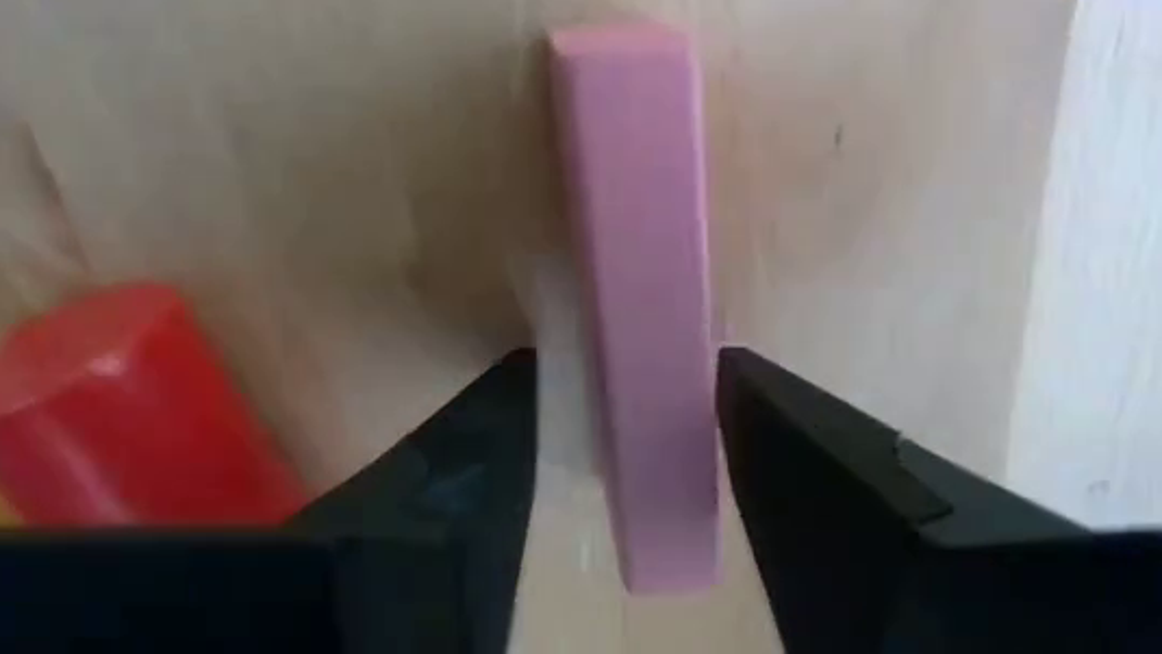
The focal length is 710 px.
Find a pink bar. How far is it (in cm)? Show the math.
Location: (626, 242)
Opposite edges: (588, 314), (709, 302)
Apparent size = sqrt((709 - 588)^2 + (314 - 302)^2) = 122 px
Real size ≈ 1.5 cm
Distance = focal length * real size / apparent size = 710 * 1.5 / 122 = 8.7 cm
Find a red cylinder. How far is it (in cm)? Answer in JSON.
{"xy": [96, 405], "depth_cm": 8.0}
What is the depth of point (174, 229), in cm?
9.6
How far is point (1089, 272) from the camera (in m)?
0.108
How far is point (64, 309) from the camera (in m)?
0.097
